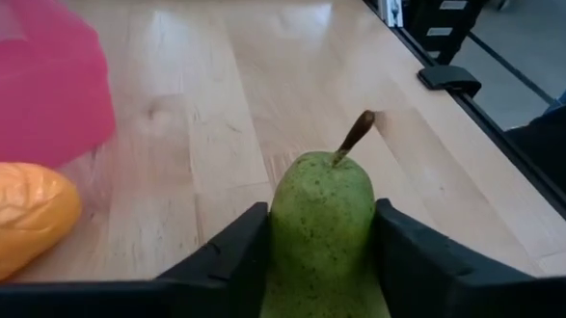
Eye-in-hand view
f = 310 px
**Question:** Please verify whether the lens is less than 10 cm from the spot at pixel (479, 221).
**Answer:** Nope.

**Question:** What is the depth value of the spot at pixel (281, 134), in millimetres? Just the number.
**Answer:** 230

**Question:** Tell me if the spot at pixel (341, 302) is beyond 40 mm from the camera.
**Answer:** Yep.

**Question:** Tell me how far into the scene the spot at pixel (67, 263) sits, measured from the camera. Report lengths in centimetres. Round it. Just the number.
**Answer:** 16

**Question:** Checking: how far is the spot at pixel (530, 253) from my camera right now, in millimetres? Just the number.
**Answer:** 191

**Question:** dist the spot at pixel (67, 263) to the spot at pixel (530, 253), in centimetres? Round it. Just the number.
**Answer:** 27

